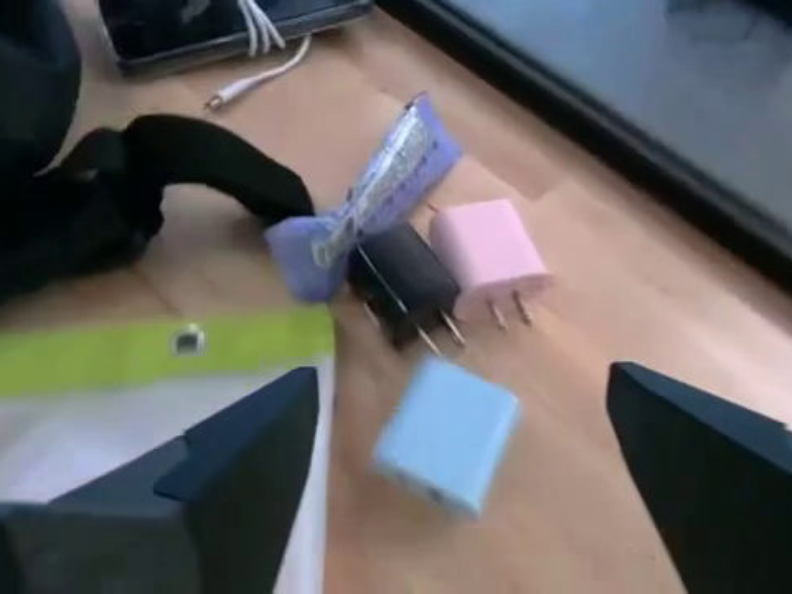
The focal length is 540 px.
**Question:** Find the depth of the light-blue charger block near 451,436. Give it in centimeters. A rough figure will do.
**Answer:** Roughly 19cm from the viewpoint.

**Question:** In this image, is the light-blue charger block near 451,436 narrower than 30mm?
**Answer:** No.

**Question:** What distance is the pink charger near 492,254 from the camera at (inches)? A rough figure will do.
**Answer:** It's roughly 9in from the lens.

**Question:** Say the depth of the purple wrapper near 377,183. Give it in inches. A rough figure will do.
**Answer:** Close to 9in.

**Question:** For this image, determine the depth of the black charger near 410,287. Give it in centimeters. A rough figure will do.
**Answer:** Around 21cm.

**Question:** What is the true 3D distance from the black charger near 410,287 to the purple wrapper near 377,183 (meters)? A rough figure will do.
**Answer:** Best guess: 0.06m.

